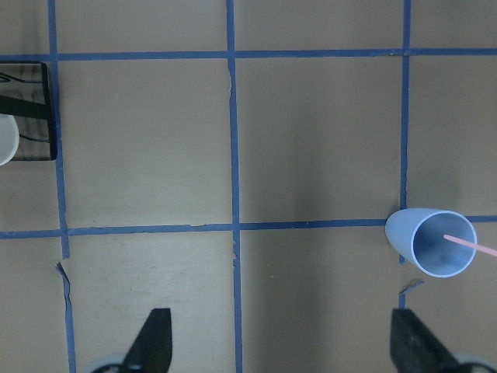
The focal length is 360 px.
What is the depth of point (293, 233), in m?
0.518
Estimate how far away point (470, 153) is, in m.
0.517
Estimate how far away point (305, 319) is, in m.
0.529
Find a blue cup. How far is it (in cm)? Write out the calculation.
Location: (415, 231)
Edges: (426, 273), (434, 209)
Size in pixels = sqrt((434 - 426)**2 + (273 - 209)**2) = 64 px
Real size ~ 8.1 cm
Depth = focal length * real size / size in pixels = 360 * 8.1 / 64 = 45.6 cm
